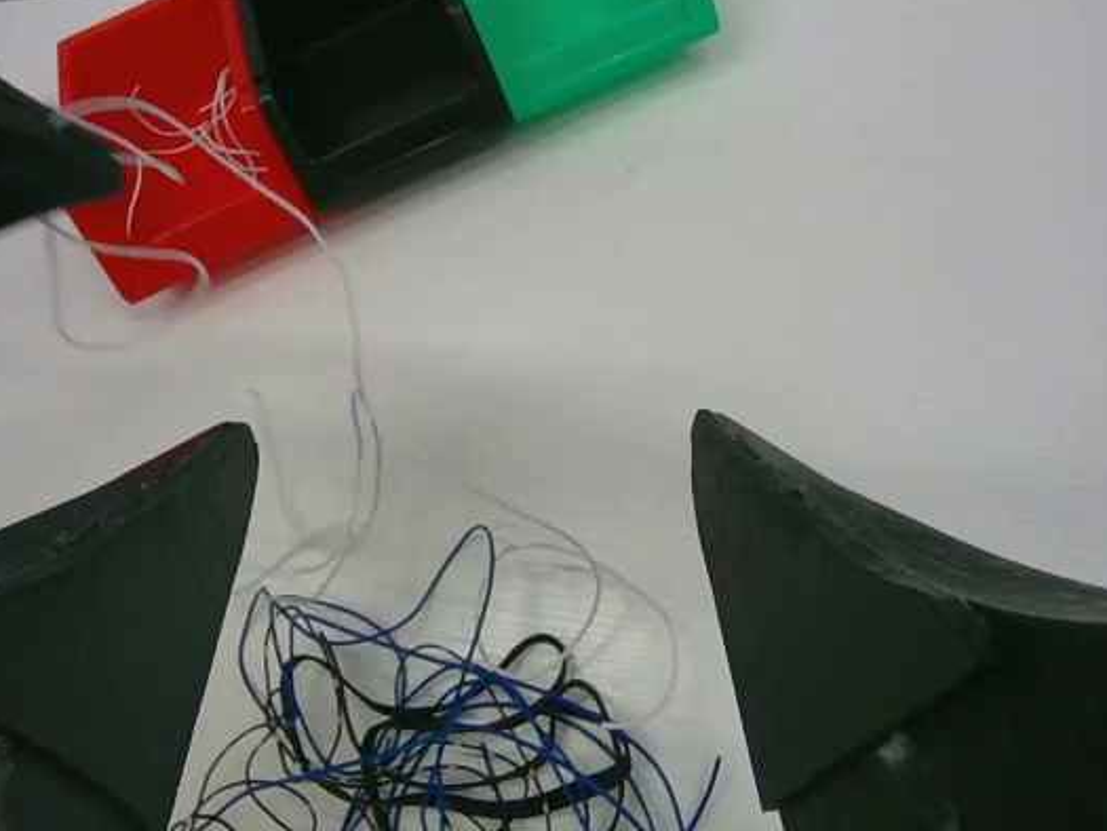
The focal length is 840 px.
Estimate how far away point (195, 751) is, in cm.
36.1
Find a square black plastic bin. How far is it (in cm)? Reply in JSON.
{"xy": [372, 66], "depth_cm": 54.3}
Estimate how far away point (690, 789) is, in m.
0.303
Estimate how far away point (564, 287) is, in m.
0.423
